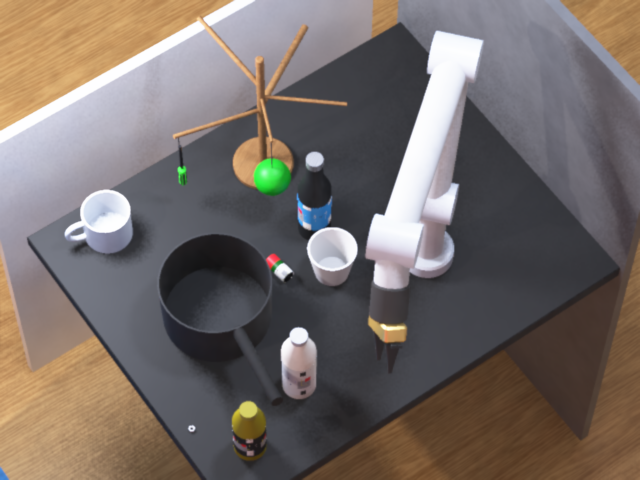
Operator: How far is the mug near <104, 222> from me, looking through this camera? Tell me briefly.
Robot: Roughly 391 cm.
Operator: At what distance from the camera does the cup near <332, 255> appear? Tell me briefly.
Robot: Roughly 387 cm.
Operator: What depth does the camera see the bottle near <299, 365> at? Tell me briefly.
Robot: 363 cm or so.
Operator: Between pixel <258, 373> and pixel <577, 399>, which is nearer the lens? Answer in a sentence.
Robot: Pixel <258, 373> is nearer.
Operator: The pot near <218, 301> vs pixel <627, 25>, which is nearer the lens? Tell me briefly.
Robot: The pot near <218, 301>.
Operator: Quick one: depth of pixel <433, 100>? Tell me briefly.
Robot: About 347 cm.
